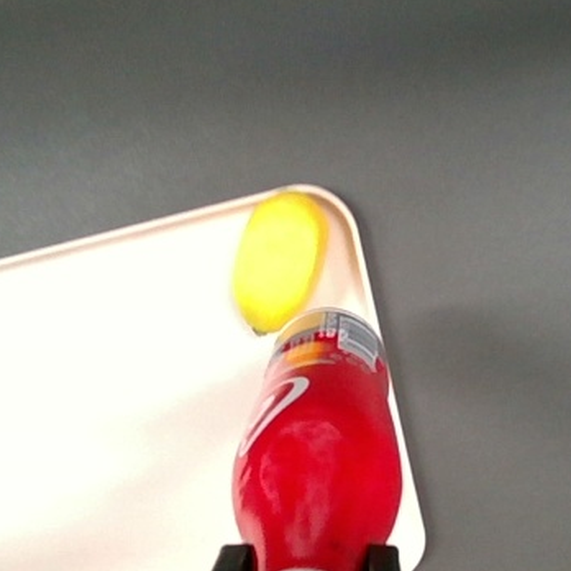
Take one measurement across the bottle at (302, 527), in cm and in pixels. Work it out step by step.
Actual size ≈ 3.9 cm
Edges: (238, 527), (392, 527)
Apparent size = 392 - 238 = 154 px
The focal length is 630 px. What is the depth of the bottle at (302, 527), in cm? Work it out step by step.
Depth = focal length × actual size / apparent size = 630 × 3.9 / 154 = 16.0 cm
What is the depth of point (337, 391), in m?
0.18
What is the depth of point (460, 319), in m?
0.40
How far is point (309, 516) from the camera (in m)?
0.15
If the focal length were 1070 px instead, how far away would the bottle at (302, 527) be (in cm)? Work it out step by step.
Depth = focal length × actual size / apparent size = 1070 × 3.9 / 154 = 27.1 cm
